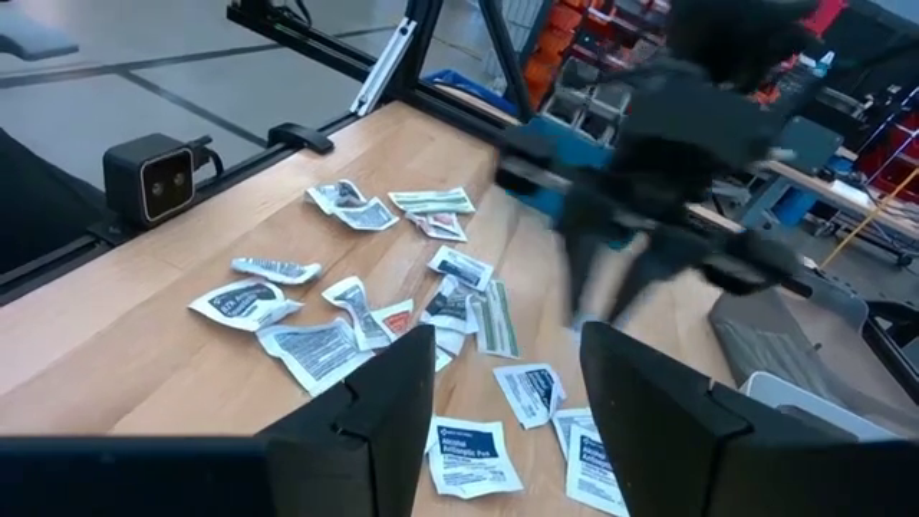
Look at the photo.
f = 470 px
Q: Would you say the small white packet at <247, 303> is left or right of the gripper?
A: left
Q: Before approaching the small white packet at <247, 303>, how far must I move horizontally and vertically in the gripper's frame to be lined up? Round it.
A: 14 centimeters left, then 7 centimeters down
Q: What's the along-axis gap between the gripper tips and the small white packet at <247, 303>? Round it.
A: around 16 centimeters
